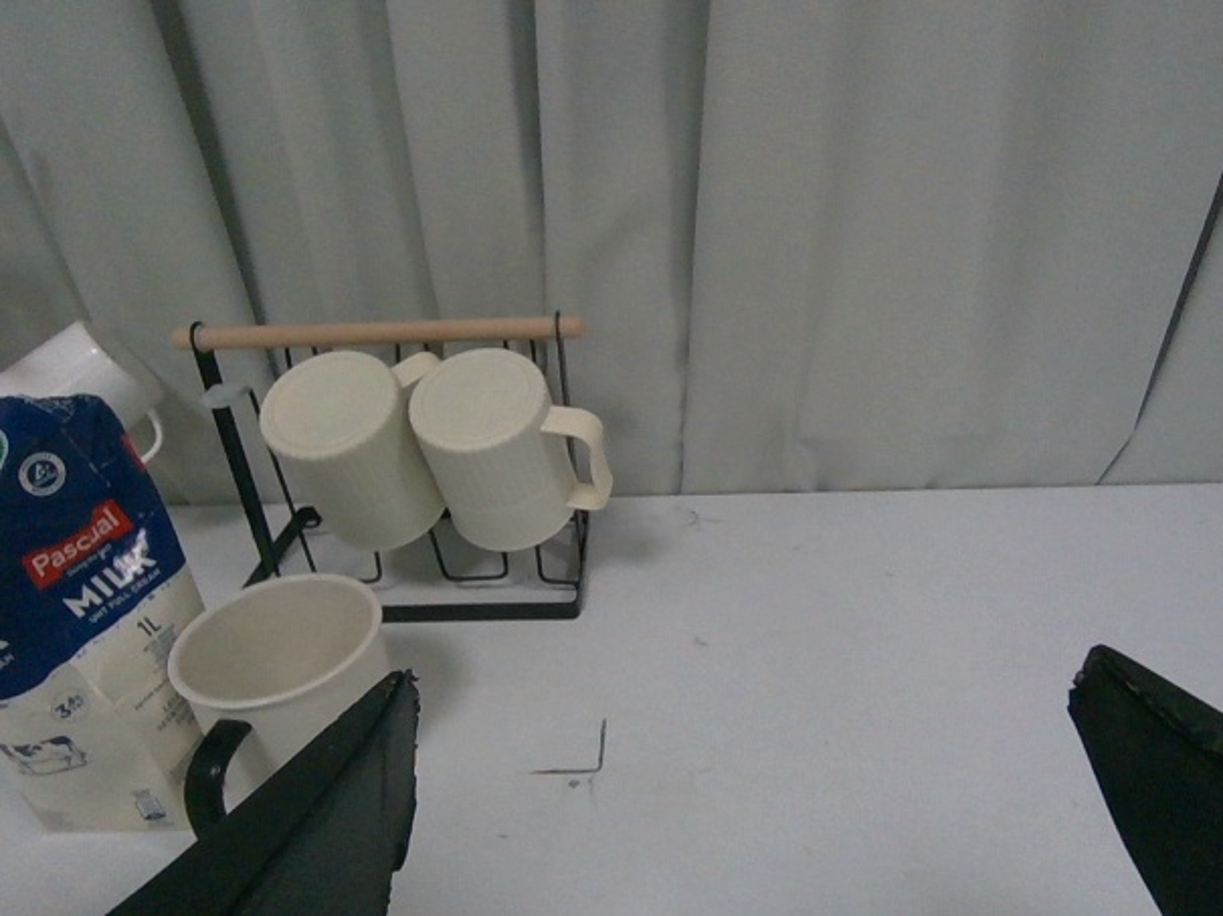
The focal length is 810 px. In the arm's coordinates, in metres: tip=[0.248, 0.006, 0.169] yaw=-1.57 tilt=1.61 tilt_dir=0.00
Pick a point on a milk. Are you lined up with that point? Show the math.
Milk: at (87, 607)
Where the gripper would land, going straight down: below the picture
Gap right in the picture ≈ -0.242 m
Gap up in the picture ≈ 0.190 m
Picture right, in the arm's axes = (cos(yaw), sin(yaw)) = (cos(-1.57), sin(-1.57)) = (0.001, -1.000)
Picture up, in the arm's axes = (-sin(yaw), cos(yaw)) = (1.000, 0.001)
Move = gap right × picture right + gap up × picture up = -0.242 × (0.001, -1.000) + 0.190 × (1.000, 0.001) = (0.190, 0.242) m
New position = tip + move = (0.248, 0.006) + (0.190, 0.242) = (0.438, 0.248) m
Length of the move = √(0.190² + 0.242²) = 0.308 m
Lined up (within 0.02 m)? 0.308 ≥ 0.02, so no
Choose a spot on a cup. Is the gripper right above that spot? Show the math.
Cup: at (284, 662)
Where the gripper would land, going straight down: below the picture
Gap right in the picture ≈ -0.205 m
Gap up in the picture ≈ 0.254 m
Picture right, in the arm's axes = (cos(yaw), sin(yaw)) = (cos(-1.57), sin(-1.57)) = (0.001, -1.000)
Picture up, in the arm's axes = (-sin(yaw), cos(yaw)) = (1.000, 0.001)
Move = gap right × picture right + gap up × picture up = -0.205 × (0.001, -1.000) + 0.254 × (1.000, 0.001) = (0.254, 0.205) m
New position = tip + move = (0.248, 0.006) + (0.254, 0.205) = (0.502, 0.211) m
Length of the move = √(0.254² + 0.205²) = 0.326 m
Lined up (within 0.02 m)? 0.326 ≥ 0.02, so no
